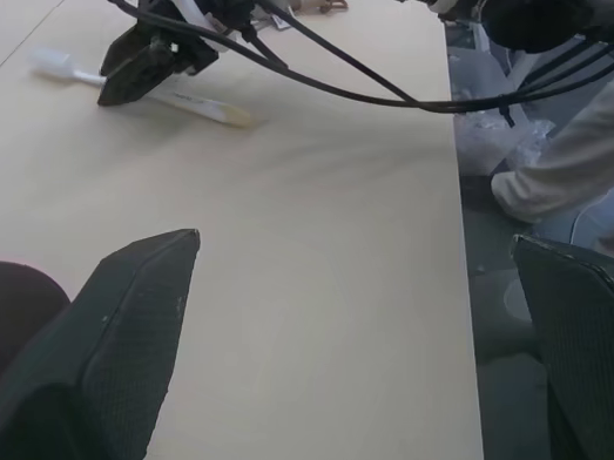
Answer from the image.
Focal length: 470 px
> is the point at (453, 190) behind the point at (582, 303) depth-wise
yes
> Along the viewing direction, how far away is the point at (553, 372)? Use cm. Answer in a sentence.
Looking through the camera, the point at (553, 372) is about 8.5 cm away.
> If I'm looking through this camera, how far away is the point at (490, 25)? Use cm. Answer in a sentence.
From the viewpoint of this photo, the point at (490, 25) is 28.3 cm away.
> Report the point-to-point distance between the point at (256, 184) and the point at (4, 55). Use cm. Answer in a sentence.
As the crow flies, the point at (256, 184) to the point at (4, 55) is 25.1 cm.
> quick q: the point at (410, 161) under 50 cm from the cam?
yes
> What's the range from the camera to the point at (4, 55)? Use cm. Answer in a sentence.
The camera sees the point at (4, 55) at a depth of 39.1 cm.
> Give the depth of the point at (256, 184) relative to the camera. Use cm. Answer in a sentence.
The point at (256, 184) appears at a camera distance of 34.2 cm.
